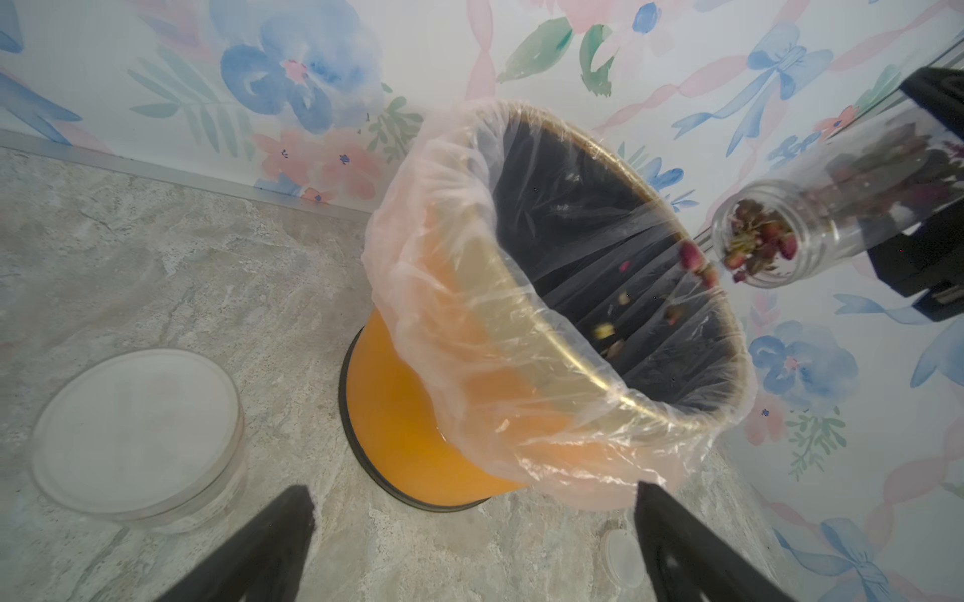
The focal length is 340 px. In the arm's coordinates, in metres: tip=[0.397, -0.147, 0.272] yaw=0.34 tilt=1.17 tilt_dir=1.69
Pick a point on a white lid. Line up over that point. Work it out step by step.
White lid: pixel (136, 432)
Spot straight below the gripper: (329, 552)
Offset right in the picture ~ -0.107 m
Offset up in the picture ~ 0.027 m
Picture right, in the arm's axes = (cos(yaw), sin(yaw)) = (cos(0.34), sin(0.34)) = (0.943, 0.333)
Picture up, in the arm's axes = (-sin(yaw), cos(yaw)) = (-0.333, 0.943)
Move = offset right * picture right + offset up * picture up = -0.107 * (0.943, 0.333) + 0.027 * (-0.333, 0.943) = (-0.110, -0.010) m
Goal = tip + move = (0.397, -0.147) + (-0.110, -0.010) = (0.287, -0.157) m
Length of the move = sqrt((-0.110)**2 + (-0.010)**2) = 0.110 m
Lined up before the move (within 0.02 m)? 0.110 >= 0.02, so no
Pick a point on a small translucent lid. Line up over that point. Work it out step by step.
Small translucent lid: pixel (620, 554)
Spot straight below the gripper: (329, 552)
Offset right in the picture ~ 0.335 m
Offset up in the picture ~ 0.007 m
Picture right, in the arm's axes = (cos(yaw), sin(yaw)) = (cos(0.34), sin(0.34)) = (0.943, 0.333)
Picture up, in the arm's axes = (-sin(yaw), cos(yaw)) = (-0.333, 0.943)
Move = offset right * picture right + offset up * picture up = 0.335 * (0.943, 0.333) + 0.007 * (-0.333, 0.943) = (0.314, 0.118) m
Goal = tip + move = (0.397, -0.147) + (0.314, 0.118) = (0.711, -0.029) m
Length of the move = sqrt(0.314**2 + 0.118**2) = 0.335 m
Lined up before the move (within 0.02 m)? 0.335 >= 0.02, so no
